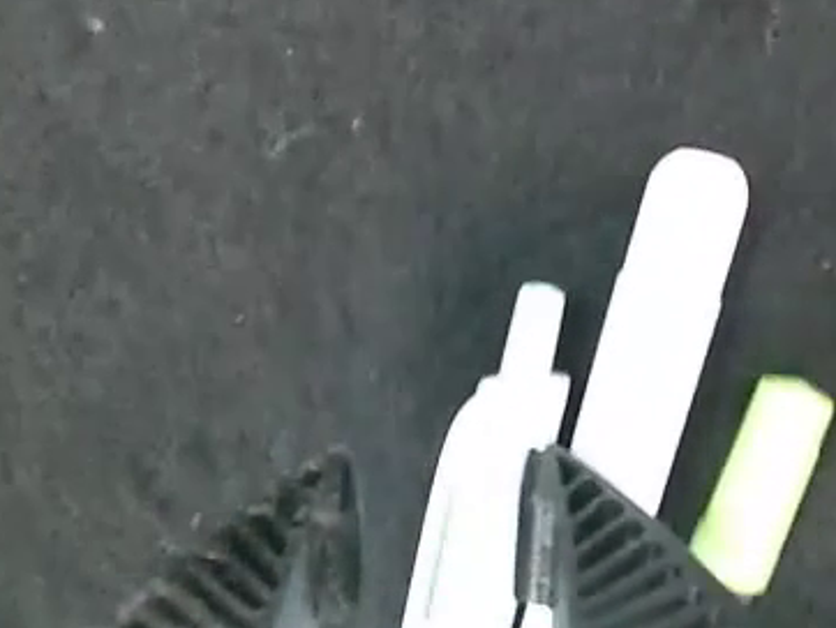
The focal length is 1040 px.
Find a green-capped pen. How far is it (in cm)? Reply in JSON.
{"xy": [765, 472], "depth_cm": 13.0}
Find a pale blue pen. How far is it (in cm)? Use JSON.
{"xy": [483, 472], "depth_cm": 12.6}
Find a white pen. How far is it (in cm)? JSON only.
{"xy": [657, 296], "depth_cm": 12.4}
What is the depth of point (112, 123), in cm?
12.7
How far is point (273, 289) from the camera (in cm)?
13.2
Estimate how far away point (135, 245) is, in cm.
13.1
